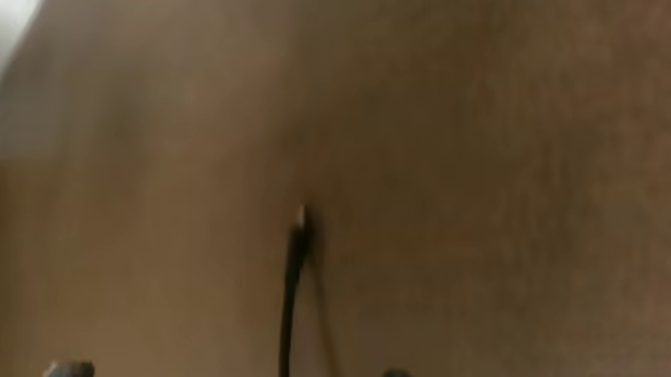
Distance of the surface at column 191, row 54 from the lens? around 335 mm
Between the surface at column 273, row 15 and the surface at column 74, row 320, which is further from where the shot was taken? the surface at column 74, row 320
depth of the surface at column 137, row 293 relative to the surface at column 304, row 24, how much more around 122 mm
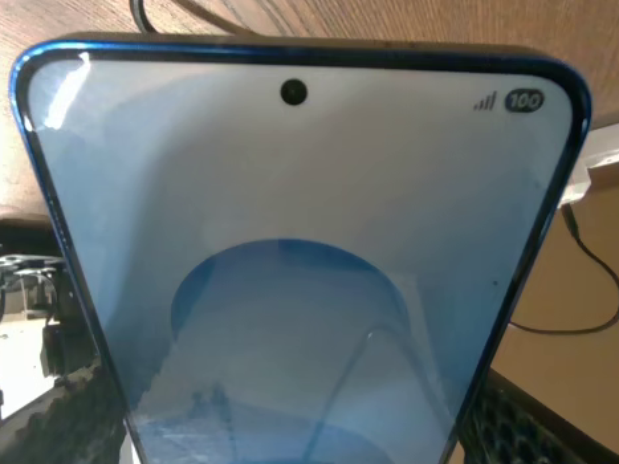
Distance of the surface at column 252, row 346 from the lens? around 79 mm
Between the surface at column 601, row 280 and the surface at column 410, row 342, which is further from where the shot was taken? the surface at column 601, row 280
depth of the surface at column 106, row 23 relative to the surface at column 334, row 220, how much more around 105 mm
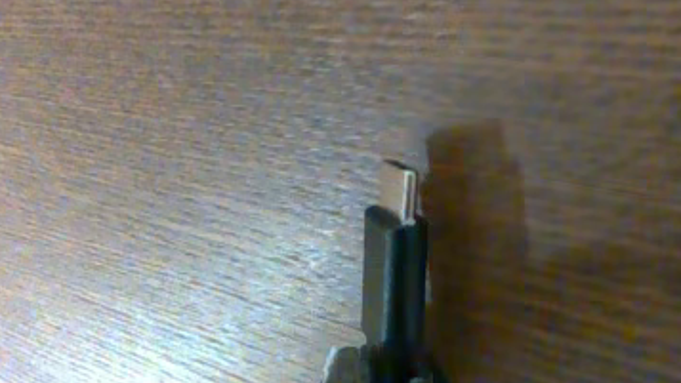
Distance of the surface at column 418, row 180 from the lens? around 89 mm
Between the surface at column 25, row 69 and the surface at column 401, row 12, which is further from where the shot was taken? the surface at column 25, row 69
